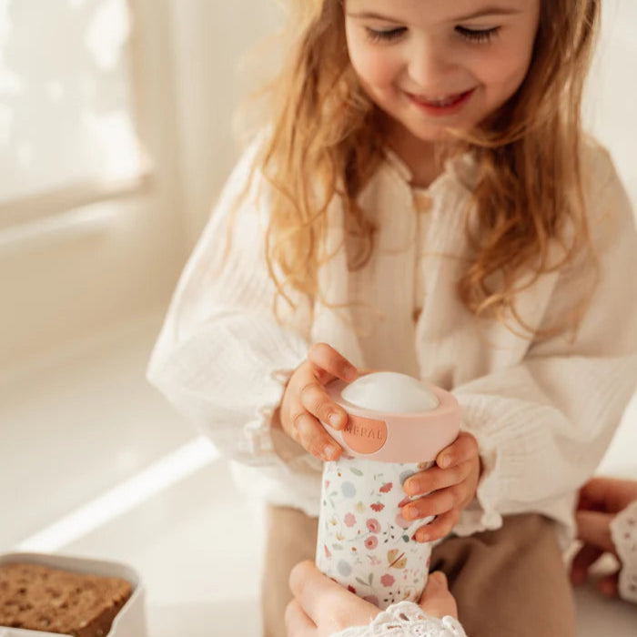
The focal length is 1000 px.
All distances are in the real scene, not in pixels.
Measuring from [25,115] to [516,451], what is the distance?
92 cm

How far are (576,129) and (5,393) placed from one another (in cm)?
93

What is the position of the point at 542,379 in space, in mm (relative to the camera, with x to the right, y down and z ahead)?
(219, 59, 979)

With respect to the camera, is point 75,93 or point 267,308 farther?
point 75,93

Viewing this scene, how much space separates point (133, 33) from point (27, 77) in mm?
248

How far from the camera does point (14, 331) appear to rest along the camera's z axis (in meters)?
1.55

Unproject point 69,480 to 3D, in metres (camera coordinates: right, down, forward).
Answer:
(-0.31, 0.20, 1.25)

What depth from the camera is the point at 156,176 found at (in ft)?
5.77

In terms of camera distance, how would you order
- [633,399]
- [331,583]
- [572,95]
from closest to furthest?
1. [331,583]
2. [572,95]
3. [633,399]

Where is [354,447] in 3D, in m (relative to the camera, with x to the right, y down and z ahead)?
(0.03, 0.09, 0.71)

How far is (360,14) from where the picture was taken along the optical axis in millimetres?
859

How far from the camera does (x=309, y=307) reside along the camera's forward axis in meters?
1.01

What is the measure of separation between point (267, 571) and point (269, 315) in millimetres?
249

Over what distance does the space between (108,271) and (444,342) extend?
2.78 feet

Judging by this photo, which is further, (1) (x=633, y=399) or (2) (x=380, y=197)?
(1) (x=633, y=399)

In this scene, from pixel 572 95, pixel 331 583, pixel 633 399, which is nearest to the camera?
pixel 331 583

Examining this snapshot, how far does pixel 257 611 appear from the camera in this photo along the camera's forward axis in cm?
99

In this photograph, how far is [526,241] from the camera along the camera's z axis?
979 millimetres

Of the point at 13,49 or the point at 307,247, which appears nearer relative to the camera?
the point at 307,247

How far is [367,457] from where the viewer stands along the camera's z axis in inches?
28.0

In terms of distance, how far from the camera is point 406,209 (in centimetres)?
101

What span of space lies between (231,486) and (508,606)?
1.49ft

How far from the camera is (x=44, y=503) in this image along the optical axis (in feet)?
3.93
